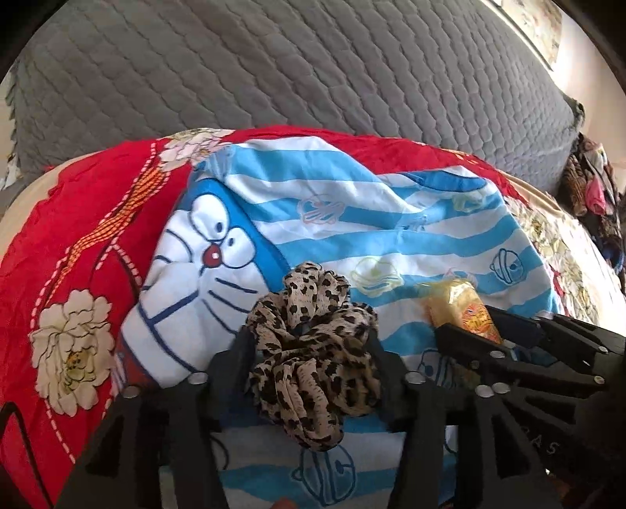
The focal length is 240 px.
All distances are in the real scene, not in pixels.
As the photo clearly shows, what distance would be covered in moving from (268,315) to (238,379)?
1.28 inches

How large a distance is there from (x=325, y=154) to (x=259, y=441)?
173mm

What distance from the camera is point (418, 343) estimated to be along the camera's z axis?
0.133 meters

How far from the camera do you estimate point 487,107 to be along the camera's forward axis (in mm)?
403

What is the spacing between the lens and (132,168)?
0.684 feet

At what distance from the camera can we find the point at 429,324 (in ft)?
0.467

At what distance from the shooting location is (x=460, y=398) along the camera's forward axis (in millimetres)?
64

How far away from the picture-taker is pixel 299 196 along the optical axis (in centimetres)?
16.8

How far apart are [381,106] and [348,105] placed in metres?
0.072

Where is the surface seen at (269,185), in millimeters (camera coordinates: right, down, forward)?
(-27, -56, 155)

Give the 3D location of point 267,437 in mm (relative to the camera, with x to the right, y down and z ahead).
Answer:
(-19, 77, 90)

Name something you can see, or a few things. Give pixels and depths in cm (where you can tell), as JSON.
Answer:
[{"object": "leopard-print scrunchie", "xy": [313, 352], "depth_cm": 8.9}, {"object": "blue-and-white striped cartoon cloth", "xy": [352, 219], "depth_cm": 18.7}, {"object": "grey quilted cover", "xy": [313, 59]}, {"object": "red floral sheet", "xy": [71, 235]}]

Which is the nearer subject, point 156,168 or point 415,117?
point 156,168

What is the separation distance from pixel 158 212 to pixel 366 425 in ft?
0.716

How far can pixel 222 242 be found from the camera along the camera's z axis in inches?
6.40

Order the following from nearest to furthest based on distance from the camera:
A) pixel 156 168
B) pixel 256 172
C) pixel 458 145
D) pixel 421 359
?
pixel 421 359 → pixel 256 172 → pixel 156 168 → pixel 458 145

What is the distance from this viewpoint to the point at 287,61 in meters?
0.296

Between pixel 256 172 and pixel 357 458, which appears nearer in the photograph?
pixel 357 458
